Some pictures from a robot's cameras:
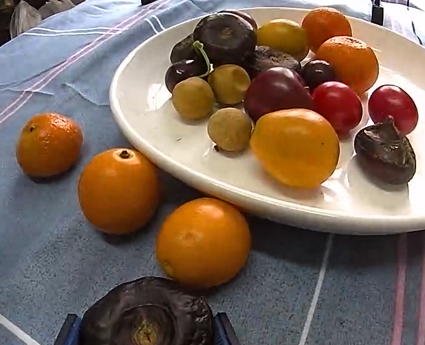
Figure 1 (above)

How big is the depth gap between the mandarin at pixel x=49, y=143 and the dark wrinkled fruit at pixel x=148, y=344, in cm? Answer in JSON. {"estimate_cm": 8.3}
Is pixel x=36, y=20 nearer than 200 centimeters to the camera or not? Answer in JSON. {"estimate": true}
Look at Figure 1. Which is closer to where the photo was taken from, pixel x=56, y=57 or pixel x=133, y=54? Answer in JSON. {"estimate": "pixel x=133, y=54"}
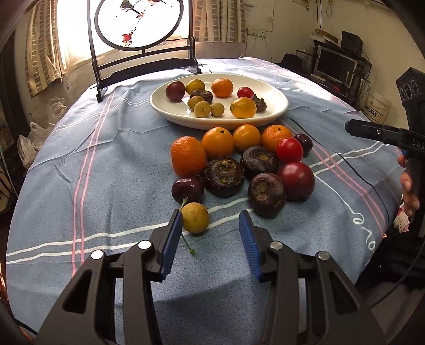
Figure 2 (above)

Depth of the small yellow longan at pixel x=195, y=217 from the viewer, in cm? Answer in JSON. {"estimate_cm": 12.3}
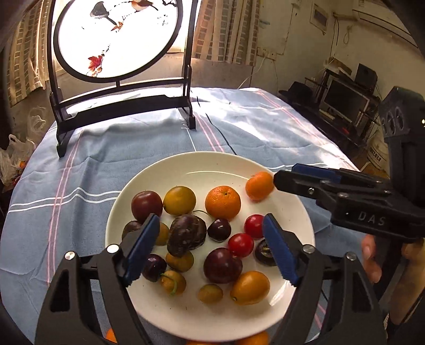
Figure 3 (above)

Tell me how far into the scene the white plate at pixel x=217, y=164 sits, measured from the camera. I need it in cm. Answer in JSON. {"estimate_cm": 26.1}
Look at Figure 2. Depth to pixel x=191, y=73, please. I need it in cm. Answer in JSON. {"estimate_cm": 50.5}
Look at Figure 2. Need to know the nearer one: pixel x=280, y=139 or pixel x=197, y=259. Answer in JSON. {"estimate": "pixel x=197, y=259"}
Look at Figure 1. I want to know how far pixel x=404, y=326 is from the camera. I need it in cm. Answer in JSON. {"estimate_cm": 11.5}
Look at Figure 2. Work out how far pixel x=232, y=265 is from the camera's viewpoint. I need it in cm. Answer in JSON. {"estimate_cm": 10.7}
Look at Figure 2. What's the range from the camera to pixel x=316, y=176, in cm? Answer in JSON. {"estimate_cm": 17.4}
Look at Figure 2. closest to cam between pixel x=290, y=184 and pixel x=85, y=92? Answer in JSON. {"estimate": "pixel x=290, y=184"}
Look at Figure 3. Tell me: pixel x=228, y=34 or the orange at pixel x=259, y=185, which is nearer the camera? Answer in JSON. {"estimate": "orange at pixel x=259, y=185"}
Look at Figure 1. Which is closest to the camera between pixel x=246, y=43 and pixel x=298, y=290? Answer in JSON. {"estimate": "pixel x=298, y=290"}
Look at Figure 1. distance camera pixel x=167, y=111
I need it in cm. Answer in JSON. {"estimate_cm": 21.9}
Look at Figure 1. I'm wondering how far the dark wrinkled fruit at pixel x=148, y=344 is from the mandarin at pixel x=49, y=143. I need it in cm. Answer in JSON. {"estimate_cm": 13.3}
